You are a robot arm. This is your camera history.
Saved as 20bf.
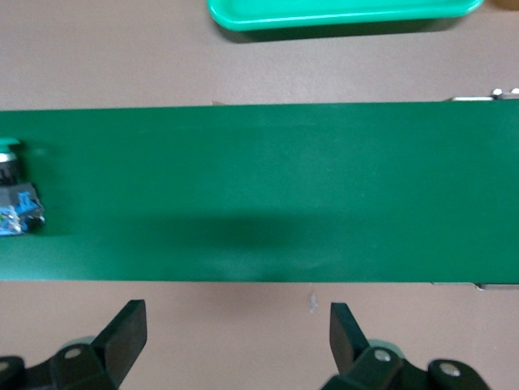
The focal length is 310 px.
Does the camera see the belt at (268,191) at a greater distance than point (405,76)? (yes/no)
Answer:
No.
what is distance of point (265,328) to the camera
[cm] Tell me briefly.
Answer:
Point (265,328) lies at roughly 35.1 centimetres from the camera.
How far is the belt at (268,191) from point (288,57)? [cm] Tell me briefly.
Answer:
From the belt at (268,191) to point (288,57) it is 14.7 centimetres.
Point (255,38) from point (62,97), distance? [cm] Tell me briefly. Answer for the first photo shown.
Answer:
distance from point (255,38) to point (62,97) is roughly 21.3 centimetres
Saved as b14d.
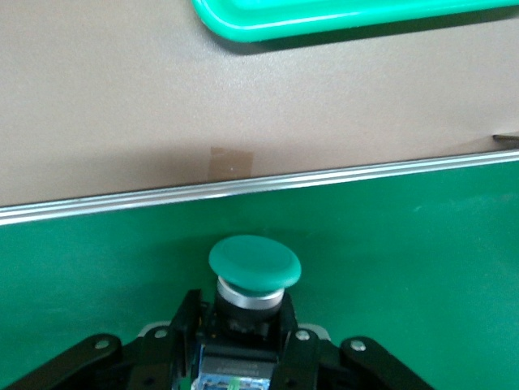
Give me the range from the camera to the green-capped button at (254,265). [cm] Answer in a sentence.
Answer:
The green-capped button at (254,265) appears at a camera distance of 13.4 centimetres.
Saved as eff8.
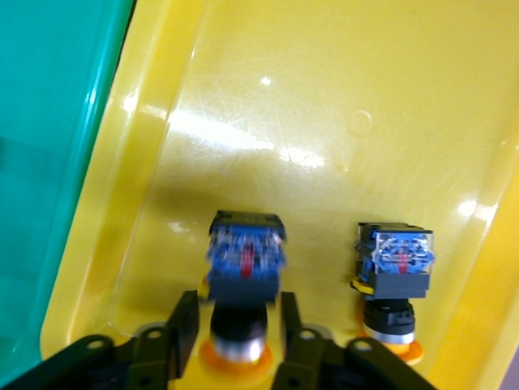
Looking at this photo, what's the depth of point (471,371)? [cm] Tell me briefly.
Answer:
In camera coordinates, point (471,371) has a depth of 19.9 centimetres.
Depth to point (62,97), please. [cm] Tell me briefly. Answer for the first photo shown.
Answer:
The depth of point (62,97) is 33.0 centimetres.
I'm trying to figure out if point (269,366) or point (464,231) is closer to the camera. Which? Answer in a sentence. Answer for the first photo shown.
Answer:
From the camera's viewpoint, the closer of point (269,366) and point (464,231) is point (464,231).
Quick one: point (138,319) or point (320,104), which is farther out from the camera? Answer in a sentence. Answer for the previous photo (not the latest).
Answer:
Between point (138,319) and point (320,104), the one that lies farther from the camera is point (320,104).
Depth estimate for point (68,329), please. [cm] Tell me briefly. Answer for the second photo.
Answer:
The picture puts point (68,329) at a depth of 16.1 centimetres.
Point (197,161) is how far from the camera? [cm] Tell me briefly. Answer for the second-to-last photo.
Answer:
In camera coordinates, point (197,161) has a depth of 21.6 centimetres.
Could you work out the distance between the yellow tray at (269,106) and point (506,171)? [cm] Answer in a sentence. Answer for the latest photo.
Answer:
Going straight from the yellow tray at (269,106) to point (506,171) covers 16.2 centimetres.
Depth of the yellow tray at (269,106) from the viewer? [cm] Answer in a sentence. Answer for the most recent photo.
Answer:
The yellow tray at (269,106) lies at roughly 18.5 centimetres from the camera.
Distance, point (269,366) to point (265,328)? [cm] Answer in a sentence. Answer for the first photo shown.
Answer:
The actual distance between point (269,366) and point (265,328) is close to 4.8 centimetres.
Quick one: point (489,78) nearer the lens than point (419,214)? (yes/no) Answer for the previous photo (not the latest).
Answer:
No.
